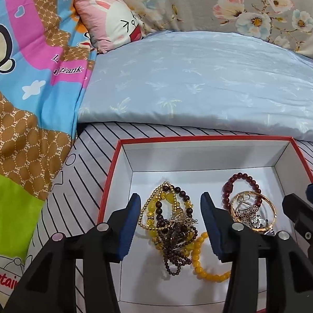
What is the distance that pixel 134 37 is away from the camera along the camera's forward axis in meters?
0.665

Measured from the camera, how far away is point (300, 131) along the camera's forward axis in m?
0.209

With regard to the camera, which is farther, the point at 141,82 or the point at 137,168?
the point at 141,82

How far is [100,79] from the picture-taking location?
37.3cm

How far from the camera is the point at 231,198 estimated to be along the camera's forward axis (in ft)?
0.608

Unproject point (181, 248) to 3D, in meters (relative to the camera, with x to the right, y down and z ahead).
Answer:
(0.024, 0.096, 0.148)

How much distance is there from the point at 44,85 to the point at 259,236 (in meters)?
0.433

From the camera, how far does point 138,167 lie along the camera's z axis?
222 millimetres

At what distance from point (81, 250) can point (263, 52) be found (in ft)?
2.966

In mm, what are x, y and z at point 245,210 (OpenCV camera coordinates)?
(108, 67, 166)

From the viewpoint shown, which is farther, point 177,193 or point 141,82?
point 141,82

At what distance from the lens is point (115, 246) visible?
6.9 cm

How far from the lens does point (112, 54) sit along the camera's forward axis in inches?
21.08

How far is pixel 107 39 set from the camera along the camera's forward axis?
1.818 feet

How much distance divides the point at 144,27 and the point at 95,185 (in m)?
0.956

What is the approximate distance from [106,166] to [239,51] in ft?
2.235

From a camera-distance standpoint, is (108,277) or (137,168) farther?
(137,168)
